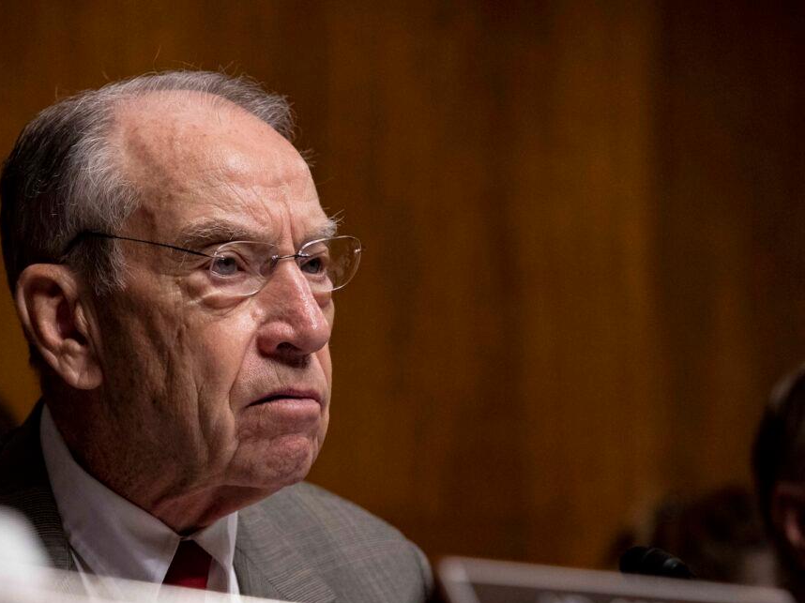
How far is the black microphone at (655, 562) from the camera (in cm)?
254.8
